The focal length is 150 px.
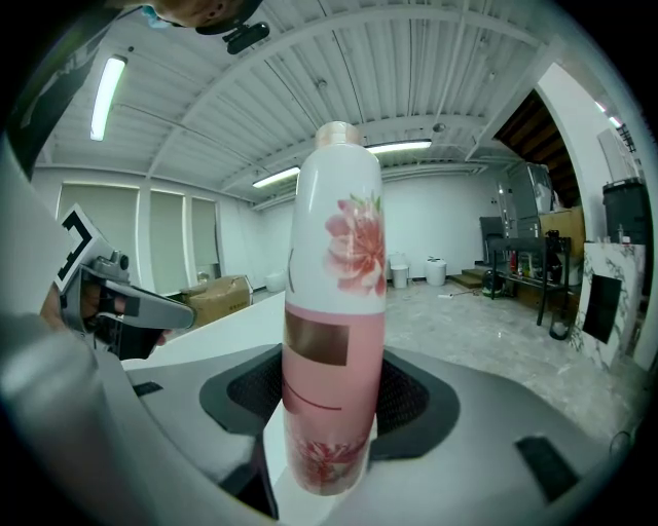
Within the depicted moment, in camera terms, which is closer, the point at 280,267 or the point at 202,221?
the point at 202,221

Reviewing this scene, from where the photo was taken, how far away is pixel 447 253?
3.050 m

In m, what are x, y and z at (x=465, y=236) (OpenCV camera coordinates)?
(3.107, -0.571, 2.879)

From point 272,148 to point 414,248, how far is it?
3535mm

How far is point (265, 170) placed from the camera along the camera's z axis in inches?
102.46

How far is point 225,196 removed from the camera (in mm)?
3305

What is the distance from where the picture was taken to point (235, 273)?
354.9 cm

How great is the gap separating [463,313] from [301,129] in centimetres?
337.8

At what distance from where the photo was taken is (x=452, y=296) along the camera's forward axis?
79.14 inches

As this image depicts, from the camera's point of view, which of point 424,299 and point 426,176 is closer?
point 424,299

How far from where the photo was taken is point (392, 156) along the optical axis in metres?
2.888

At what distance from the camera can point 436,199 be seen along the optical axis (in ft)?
9.903

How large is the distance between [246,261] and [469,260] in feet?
18.257

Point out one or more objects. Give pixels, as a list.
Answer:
- bottle [331,308]

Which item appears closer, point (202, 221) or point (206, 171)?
point (206, 171)

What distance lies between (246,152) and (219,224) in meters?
1.814

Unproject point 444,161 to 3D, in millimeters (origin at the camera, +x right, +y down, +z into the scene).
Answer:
(2695, -2349, 2777)

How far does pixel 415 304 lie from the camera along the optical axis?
6.661 ft
